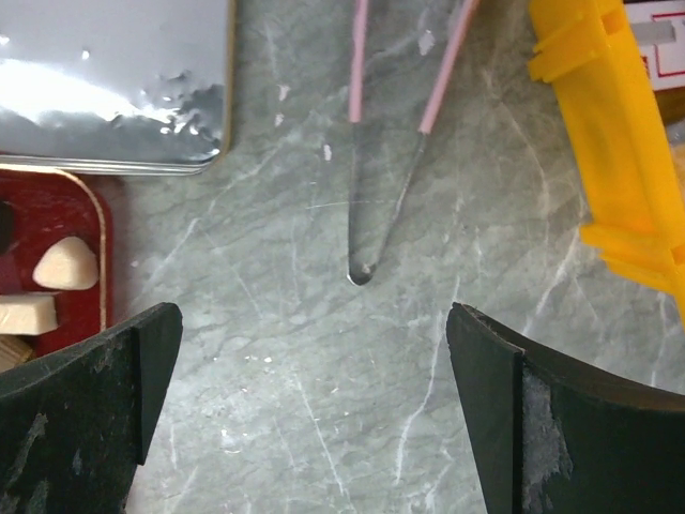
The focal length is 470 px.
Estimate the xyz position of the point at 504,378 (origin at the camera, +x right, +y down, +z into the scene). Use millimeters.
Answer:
(36, 27, 105)

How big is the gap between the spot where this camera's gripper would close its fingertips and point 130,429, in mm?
61

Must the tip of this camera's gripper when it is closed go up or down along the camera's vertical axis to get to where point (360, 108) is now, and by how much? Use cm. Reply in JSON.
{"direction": "up", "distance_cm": 9.1}

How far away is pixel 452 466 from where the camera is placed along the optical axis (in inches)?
11.02

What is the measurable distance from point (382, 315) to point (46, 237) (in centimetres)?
20.2

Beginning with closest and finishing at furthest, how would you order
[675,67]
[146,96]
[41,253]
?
[675,67] < [146,96] < [41,253]

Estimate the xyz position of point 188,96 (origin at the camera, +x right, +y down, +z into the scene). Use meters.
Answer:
(-0.082, -0.086, 0.245)

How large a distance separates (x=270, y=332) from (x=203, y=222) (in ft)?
0.24

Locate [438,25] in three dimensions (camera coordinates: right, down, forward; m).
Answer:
(0.049, -0.119, 0.238)

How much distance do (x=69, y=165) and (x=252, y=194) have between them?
102mm

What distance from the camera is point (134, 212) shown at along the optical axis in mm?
263

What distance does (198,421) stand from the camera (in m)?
0.28

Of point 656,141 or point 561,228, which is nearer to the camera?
point 656,141

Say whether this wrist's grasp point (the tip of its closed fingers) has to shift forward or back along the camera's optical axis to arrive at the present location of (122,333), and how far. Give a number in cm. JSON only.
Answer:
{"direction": "back", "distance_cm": 3.2}

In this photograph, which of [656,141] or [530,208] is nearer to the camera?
[656,141]

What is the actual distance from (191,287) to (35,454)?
193 millimetres

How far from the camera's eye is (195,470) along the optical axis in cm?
29.0

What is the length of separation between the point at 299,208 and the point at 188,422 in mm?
150

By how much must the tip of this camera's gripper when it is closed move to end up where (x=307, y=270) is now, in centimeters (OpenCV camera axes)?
(-1.0, -1.0, 11.5)

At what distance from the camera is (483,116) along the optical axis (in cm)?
24.5

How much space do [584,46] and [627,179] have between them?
6.2cm

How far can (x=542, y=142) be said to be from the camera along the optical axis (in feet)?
0.81

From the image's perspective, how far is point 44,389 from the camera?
0.08 meters

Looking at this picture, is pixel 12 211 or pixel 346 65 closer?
pixel 346 65

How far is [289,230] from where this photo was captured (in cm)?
26.0

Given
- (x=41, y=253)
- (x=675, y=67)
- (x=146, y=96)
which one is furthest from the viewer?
(x=41, y=253)

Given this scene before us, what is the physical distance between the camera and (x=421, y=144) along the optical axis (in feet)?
0.81
